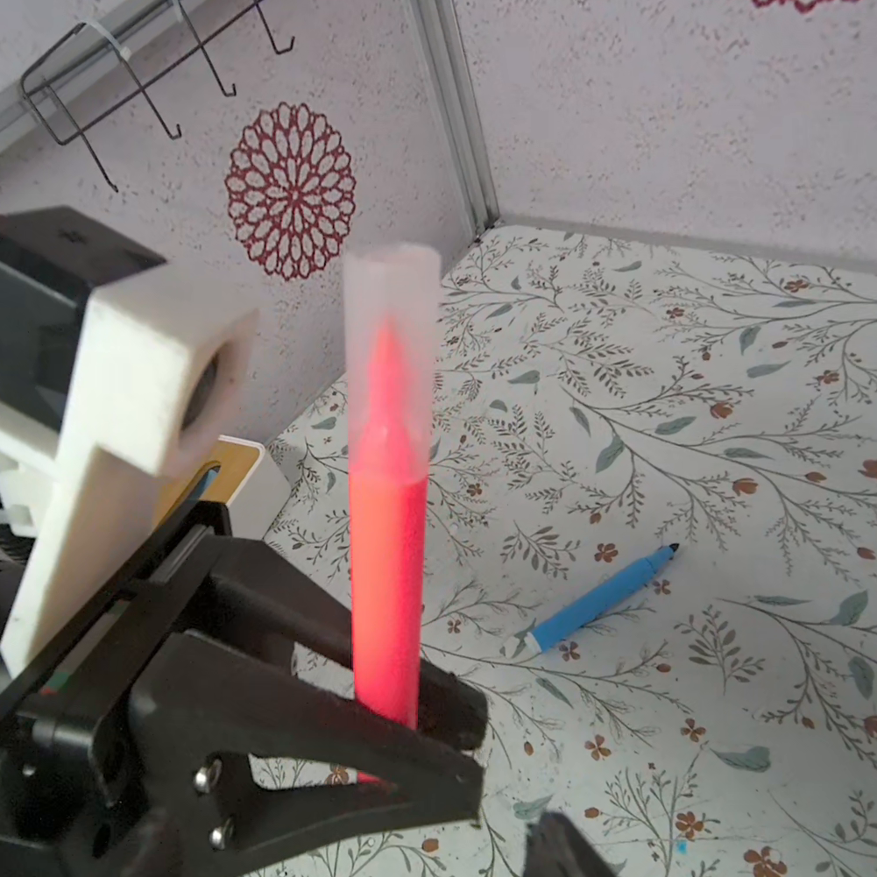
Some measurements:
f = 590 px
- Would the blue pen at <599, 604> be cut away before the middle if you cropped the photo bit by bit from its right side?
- Yes
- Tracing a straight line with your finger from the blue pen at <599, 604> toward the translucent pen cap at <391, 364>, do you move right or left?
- Left
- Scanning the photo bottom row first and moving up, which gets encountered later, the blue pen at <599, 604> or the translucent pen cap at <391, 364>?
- The translucent pen cap
